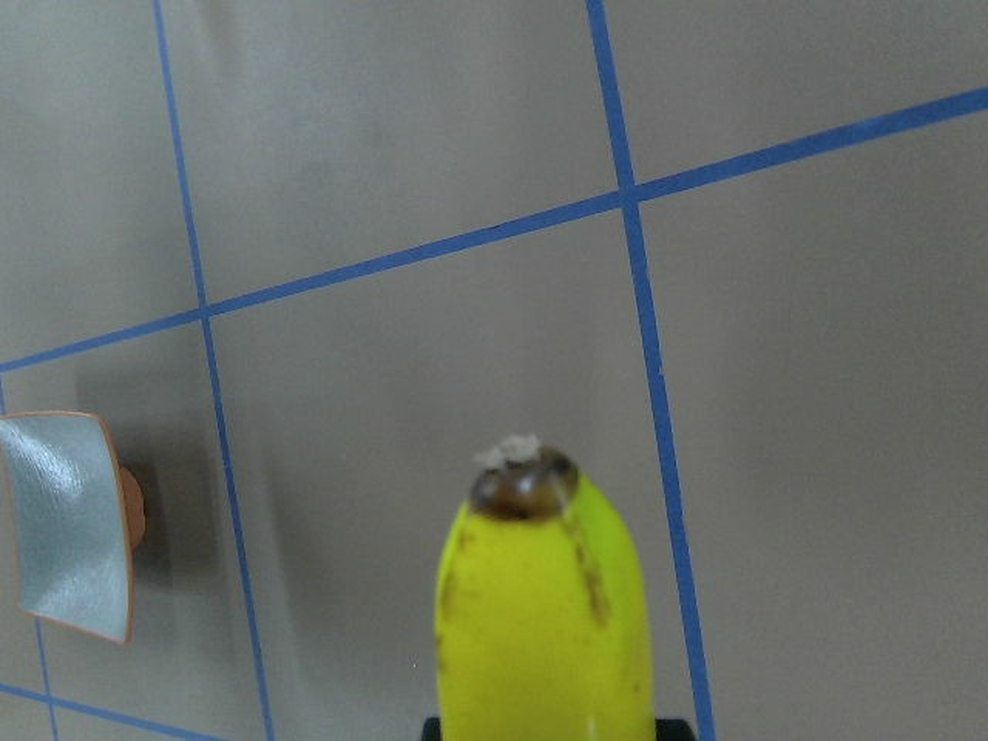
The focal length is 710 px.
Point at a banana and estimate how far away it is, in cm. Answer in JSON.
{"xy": [544, 644], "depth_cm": 10.8}
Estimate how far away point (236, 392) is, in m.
0.616
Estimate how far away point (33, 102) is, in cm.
75.3
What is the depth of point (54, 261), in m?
0.756
